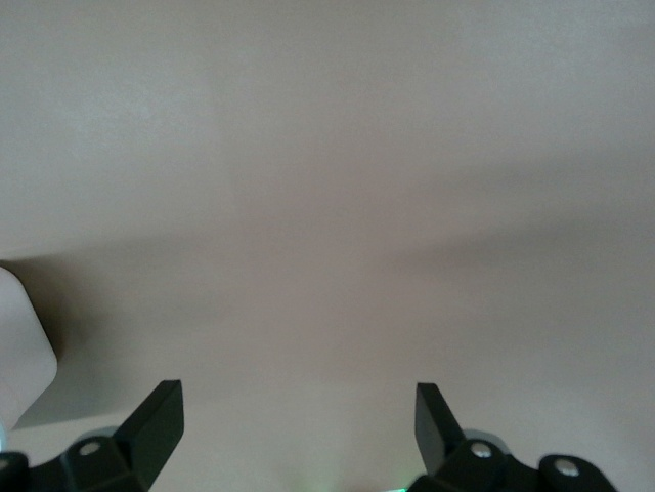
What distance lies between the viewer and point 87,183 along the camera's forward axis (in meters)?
0.489

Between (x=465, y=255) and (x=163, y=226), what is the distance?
0.391m

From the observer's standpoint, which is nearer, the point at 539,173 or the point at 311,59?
the point at 311,59

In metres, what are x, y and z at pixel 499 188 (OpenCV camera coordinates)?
(0.210, -0.074, 0.488)

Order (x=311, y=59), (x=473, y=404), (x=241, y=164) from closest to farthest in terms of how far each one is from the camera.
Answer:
(x=311, y=59)
(x=241, y=164)
(x=473, y=404)

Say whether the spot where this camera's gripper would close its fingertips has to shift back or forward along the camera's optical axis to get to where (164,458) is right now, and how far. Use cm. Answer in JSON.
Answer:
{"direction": "back", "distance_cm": 3.1}

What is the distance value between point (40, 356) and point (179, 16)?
0.458m

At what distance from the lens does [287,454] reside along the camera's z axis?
2.015ft

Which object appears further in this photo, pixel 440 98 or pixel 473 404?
pixel 473 404

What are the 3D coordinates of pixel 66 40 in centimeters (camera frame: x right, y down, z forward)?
(-29.7, -23.3, 44.1)

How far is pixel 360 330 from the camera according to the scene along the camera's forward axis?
0.548m

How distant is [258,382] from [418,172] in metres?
0.369

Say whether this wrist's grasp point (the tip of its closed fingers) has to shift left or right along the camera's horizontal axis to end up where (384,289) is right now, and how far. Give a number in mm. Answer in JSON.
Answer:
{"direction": "right", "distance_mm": 83}

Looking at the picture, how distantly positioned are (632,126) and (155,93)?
56.4cm

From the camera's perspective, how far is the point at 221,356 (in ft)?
1.844

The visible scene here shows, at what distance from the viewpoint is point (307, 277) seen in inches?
20.66

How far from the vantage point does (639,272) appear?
520 millimetres

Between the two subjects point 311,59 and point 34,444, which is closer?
point 311,59

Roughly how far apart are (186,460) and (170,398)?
58.6 centimetres

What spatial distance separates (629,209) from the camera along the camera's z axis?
0.495 metres

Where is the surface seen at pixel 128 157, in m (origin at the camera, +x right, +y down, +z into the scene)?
(-0.246, -0.110, 0.479)

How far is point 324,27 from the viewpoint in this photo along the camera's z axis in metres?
0.436

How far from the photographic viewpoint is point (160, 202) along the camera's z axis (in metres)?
0.496

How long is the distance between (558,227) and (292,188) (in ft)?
1.121

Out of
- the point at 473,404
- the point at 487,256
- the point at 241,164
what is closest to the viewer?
the point at 241,164

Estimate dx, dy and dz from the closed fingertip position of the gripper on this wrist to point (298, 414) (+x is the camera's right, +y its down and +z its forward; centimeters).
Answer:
(-3.7, 19.0, 42.7)

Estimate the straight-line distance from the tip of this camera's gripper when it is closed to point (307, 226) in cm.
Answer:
35.1
